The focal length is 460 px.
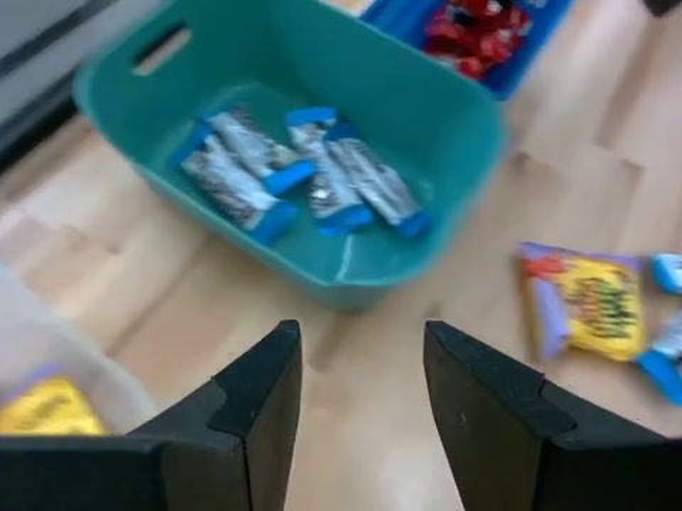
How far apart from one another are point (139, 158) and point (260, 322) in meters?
0.131

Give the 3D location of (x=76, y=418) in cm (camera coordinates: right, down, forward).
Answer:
(-12.6, 7.8, 21.2)

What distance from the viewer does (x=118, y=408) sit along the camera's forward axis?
0.237m

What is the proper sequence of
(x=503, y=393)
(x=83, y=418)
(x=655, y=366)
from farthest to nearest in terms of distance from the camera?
(x=655, y=366) > (x=83, y=418) > (x=503, y=393)

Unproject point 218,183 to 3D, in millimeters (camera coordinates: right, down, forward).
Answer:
(-77, -45, 284)

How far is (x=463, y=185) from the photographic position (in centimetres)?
27.1

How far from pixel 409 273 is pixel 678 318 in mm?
208

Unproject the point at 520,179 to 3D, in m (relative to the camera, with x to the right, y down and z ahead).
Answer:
(0.129, -0.055, 0.335)

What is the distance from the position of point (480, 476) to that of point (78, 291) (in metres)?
0.255

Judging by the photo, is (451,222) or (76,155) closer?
(451,222)

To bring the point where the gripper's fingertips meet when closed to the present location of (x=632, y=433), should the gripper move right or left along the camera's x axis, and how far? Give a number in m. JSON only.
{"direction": "right", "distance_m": 0.032}

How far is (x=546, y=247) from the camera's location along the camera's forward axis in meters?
0.302

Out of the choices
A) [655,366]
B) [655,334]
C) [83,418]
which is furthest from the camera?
[655,334]

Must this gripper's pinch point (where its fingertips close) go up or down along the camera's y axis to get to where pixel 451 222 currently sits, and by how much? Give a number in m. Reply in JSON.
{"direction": "up", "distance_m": 0.036}

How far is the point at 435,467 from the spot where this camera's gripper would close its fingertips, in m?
0.170

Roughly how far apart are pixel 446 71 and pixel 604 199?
16.3 cm

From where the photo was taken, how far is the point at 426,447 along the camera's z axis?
0.248m

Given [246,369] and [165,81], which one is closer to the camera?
[246,369]

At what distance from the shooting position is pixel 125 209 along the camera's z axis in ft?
0.941

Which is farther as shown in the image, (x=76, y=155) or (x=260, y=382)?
(x=76, y=155)

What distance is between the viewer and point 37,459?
0.112 ft

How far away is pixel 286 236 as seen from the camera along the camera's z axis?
0.948 ft

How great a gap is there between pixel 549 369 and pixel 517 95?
0.718 feet

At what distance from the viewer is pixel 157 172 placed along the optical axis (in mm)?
294

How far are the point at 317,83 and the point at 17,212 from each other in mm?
210

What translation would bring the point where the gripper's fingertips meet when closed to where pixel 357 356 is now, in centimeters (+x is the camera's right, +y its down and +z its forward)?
(0.4, 3.8, 15.6)

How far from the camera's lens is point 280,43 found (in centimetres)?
30.6
